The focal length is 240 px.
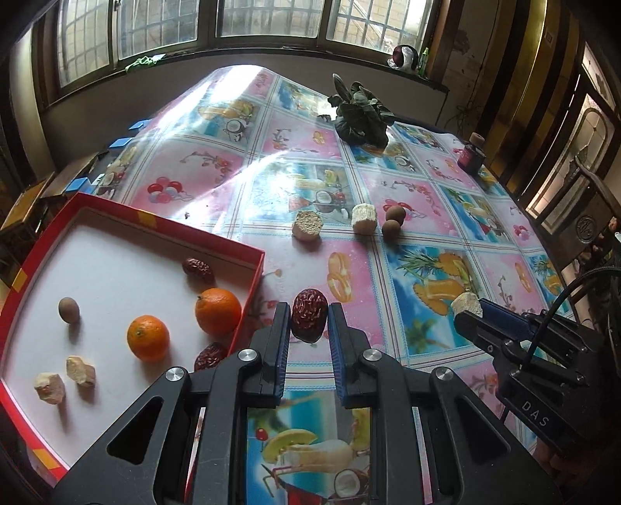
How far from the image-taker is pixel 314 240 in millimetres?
242

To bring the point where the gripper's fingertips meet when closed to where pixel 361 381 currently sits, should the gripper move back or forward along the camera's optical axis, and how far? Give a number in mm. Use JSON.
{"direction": "back", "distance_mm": 60}

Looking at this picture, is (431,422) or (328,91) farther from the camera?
(328,91)

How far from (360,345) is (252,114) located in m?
0.40

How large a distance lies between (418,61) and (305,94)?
104.4 centimetres

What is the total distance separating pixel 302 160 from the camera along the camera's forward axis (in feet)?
1.10

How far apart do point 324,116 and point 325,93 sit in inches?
31.75

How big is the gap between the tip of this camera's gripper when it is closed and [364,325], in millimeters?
81

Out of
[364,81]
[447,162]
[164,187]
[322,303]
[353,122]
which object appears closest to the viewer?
[322,303]

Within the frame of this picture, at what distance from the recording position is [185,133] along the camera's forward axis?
0.29 m

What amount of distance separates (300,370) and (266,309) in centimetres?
5.7

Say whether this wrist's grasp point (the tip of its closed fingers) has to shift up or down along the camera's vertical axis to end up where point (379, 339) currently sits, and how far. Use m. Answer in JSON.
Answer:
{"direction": "down", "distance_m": 0.036}

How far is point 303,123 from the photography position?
1.345 ft

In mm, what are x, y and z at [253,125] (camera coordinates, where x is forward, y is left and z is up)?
(348, 90, 212)

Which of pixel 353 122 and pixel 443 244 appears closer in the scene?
pixel 443 244

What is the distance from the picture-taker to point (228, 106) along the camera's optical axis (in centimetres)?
33.6

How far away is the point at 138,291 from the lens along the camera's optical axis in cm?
16.7

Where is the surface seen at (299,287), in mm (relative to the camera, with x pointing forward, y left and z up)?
(207, 7, -29)

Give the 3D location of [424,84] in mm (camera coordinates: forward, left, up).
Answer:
(986, -658, 957)

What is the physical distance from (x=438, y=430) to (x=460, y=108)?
1694mm

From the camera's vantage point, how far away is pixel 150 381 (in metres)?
0.13

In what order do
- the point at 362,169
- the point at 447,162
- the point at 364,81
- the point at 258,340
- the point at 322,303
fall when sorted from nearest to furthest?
1. the point at 258,340
2. the point at 322,303
3. the point at 362,169
4. the point at 447,162
5. the point at 364,81

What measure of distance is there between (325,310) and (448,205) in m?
0.31

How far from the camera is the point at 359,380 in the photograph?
7.1cm

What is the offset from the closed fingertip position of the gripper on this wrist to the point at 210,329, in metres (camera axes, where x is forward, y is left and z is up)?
(0.018, 0.066, -0.017)

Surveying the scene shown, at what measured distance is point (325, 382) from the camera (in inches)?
6.26

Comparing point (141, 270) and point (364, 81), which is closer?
point (141, 270)
